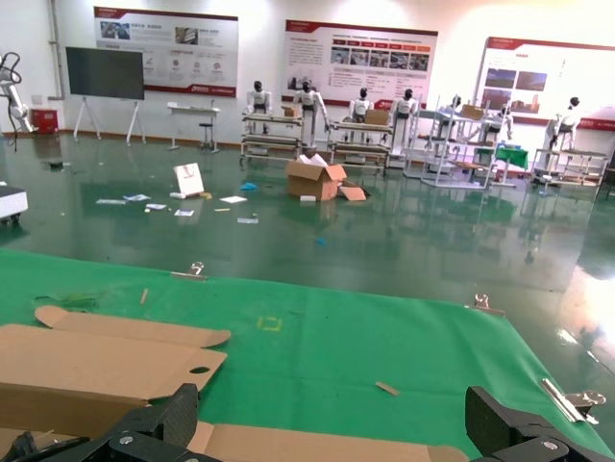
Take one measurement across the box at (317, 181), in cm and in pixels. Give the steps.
Real size ~ 59.1 cm
Edges: (287, 179), (338, 183)
Apparent size = sqrt((338 - 287)**2 + (183 - 179)**2) = 51 px
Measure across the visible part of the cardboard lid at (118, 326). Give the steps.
Real size ~ 30.0 cm
Edges: (34, 314), (225, 341)
Apparent size = sqrt((225 - 34)**2 + (341 - 314)**2) = 193 px
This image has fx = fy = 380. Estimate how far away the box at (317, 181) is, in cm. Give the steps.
Depth = focal length * real size / apparent size = 380 * 59.1 / 51 = 440.4 cm
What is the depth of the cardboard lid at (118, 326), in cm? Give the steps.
Depth = focal length * real size / apparent size = 380 * 30.0 / 193 = 59.1 cm
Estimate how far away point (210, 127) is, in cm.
592.4
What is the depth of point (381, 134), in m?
5.71
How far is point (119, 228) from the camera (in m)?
3.13
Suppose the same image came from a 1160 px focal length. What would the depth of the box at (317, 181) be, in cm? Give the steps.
Depth = focal length * real size / apparent size = 1160 * 59.1 / 51 = 1344.2 cm
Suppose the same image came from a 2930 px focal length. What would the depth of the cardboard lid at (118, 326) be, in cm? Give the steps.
Depth = focal length * real size / apparent size = 2930 * 30.0 / 193 = 455.4 cm
